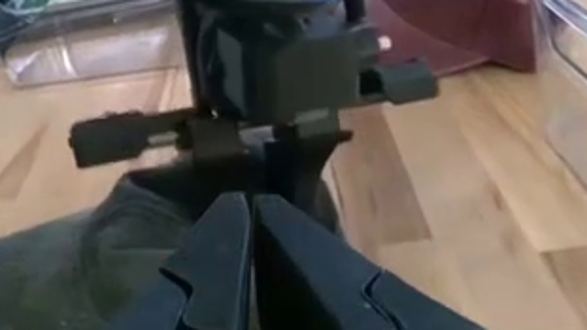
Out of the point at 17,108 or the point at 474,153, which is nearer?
the point at 474,153

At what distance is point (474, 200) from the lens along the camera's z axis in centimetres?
35.7

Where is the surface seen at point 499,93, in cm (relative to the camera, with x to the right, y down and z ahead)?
(14.1, -5.1, 45.0)

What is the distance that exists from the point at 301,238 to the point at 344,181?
0.302 m

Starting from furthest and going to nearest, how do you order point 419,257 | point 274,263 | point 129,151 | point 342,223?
point 342,223 → point 419,257 → point 129,151 → point 274,263

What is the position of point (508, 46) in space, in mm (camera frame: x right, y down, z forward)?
(153, -87, 464)

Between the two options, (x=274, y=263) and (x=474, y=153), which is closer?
(x=274, y=263)

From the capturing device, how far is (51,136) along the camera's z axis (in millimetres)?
496

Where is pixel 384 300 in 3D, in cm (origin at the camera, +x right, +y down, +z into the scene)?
(1.0, 1.5, 7.1)

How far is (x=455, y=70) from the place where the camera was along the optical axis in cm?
48.0

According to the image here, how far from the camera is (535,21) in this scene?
0.357 m

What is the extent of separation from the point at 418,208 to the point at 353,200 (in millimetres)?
36

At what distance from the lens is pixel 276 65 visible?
23.2cm

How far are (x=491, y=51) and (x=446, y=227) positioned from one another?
0.613ft

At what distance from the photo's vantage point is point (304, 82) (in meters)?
0.239

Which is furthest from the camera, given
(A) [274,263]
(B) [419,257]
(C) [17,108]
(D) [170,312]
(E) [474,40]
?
(C) [17,108]

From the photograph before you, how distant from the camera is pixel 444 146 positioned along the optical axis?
0.405 m

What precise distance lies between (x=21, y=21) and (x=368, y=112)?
1.369ft

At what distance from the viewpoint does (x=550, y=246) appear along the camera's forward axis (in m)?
0.321

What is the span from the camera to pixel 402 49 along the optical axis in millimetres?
482

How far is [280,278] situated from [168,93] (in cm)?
46.6

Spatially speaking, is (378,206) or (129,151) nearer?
(129,151)

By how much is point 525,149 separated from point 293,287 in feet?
1.110
